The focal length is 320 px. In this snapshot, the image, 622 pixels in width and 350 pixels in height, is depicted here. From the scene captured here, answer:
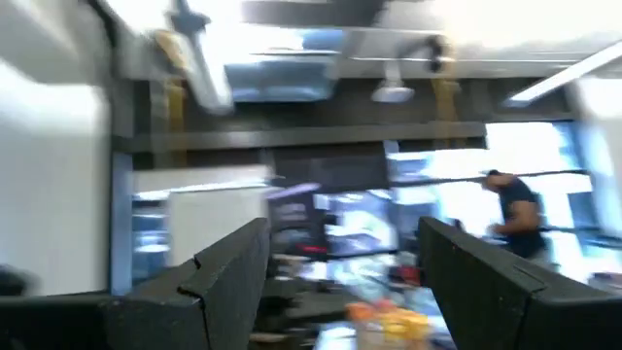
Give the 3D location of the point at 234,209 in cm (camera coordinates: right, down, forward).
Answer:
(-84.1, 34.4, 318.9)

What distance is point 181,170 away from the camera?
374.7 cm

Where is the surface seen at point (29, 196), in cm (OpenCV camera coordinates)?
(-271.3, 20.1, 293.7)

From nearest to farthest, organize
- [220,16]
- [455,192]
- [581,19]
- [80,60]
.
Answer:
[220,16], [80,60], [581,19], [455,192]

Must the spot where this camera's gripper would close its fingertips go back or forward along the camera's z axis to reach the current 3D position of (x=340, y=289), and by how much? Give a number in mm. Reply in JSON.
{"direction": "forward", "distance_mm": 1393}

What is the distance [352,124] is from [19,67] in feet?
11.300

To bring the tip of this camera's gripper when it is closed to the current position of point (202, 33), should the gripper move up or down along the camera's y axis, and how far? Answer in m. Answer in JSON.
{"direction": "up", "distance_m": 1.166}

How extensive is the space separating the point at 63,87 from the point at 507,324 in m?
4.260

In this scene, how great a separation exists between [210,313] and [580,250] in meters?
5.494

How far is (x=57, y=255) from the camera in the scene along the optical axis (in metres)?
2.985

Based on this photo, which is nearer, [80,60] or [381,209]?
[80,60]

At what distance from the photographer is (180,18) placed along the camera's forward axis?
2.350 m

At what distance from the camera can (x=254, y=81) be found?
3.468 meters

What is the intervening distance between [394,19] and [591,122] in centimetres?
337.0

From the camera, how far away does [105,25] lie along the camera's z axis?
9.930 feet

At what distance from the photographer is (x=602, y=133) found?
13.877ft

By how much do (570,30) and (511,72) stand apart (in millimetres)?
790

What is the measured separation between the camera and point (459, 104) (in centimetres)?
433.6

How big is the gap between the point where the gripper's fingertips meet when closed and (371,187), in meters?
4.091

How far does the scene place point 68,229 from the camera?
3062 mm

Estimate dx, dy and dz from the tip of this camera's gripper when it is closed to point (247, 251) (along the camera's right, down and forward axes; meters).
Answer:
(-0.029, 0.002, -0.026)

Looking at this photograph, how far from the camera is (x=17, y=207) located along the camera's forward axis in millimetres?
2874

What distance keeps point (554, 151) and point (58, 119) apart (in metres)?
6.142

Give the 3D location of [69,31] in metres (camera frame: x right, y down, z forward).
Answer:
(-2.220, -1.283, 2.787)

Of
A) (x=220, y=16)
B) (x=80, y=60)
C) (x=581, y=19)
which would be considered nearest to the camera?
(x=220, y=16)

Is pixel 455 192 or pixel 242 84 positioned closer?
pixel 242 84

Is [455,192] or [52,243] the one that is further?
[455,192]
